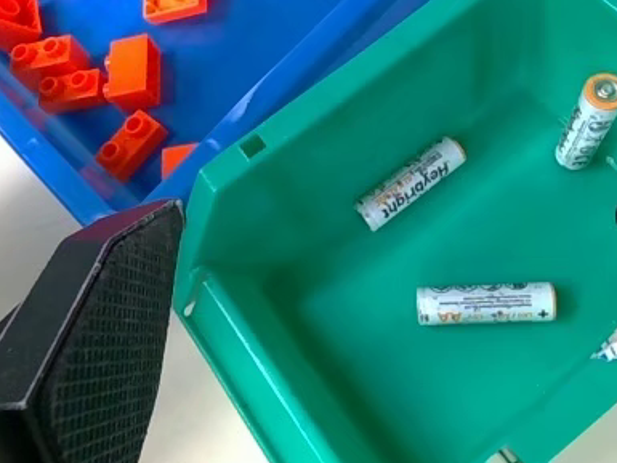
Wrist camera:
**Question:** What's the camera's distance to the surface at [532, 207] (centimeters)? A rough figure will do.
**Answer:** 25 cm, roughly.

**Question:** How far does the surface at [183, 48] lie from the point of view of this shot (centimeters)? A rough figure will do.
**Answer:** About 30 cm from the camera.

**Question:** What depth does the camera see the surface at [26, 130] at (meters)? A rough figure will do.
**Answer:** 0.24 m or so.

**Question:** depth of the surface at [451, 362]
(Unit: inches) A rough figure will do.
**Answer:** About 9 in from the camera.

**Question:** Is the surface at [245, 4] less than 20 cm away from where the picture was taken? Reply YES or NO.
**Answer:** NO

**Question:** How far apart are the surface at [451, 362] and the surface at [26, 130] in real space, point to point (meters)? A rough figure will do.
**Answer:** They're about 0.18 m apart.

